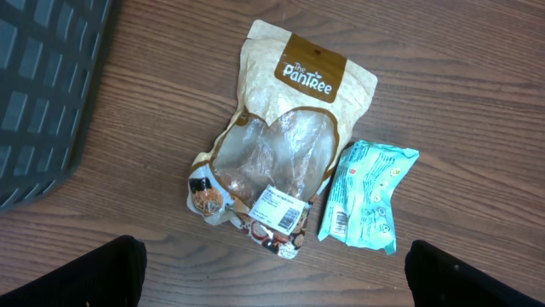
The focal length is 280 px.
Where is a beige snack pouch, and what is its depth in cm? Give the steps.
Position in the image: (258, 180)
Endpoints: (236, 226), (319, 47)
Apparent size = √((319 - 236)² + (226 - 47)²) = 197 px
Actual size ≈ 21.0 cm
Distance from the camera = focal length × actual size / apparent size = 280 × 21.0 / 197 = 29.8 cm
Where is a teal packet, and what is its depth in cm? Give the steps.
Position in the image: (375, 165)
Endpoints: (356, 247), (380, 144)
Apparent size = √((380 - 356)² + (247 - 144)²) = 106 px
Actual size ≈ 11.2 cm
Distance from the camera = focal length × actual size / apparent size = 280 × 11.2 / 106 = 29.6 cm
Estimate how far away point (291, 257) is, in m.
0.299
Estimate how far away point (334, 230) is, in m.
0.295
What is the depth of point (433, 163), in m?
0.326
